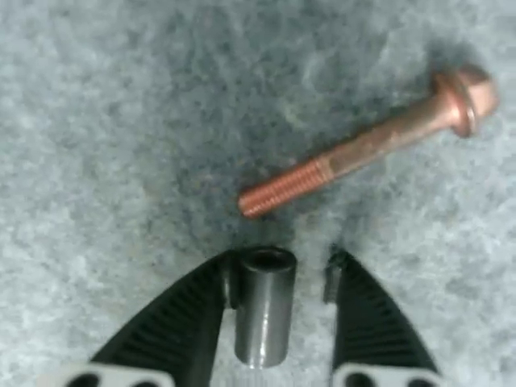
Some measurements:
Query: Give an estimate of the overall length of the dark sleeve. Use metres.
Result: 0.037 m
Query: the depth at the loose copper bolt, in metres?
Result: 0.103 m
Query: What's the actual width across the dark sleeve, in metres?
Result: 0.020 m
